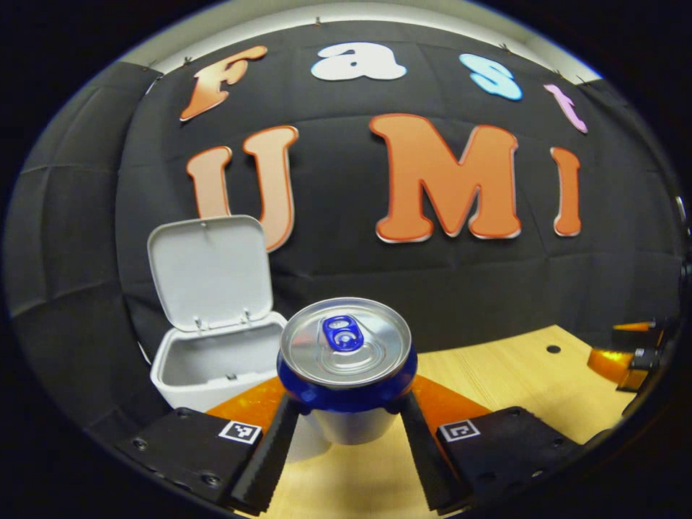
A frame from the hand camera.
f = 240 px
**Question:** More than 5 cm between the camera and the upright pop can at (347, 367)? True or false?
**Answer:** True.

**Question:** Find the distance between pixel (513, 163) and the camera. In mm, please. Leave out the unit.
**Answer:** 391

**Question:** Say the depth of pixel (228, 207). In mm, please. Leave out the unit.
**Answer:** 467

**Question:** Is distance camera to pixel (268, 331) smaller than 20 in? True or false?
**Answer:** True.

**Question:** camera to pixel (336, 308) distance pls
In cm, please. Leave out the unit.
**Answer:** 10.8

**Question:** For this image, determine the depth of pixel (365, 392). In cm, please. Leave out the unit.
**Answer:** 8.1

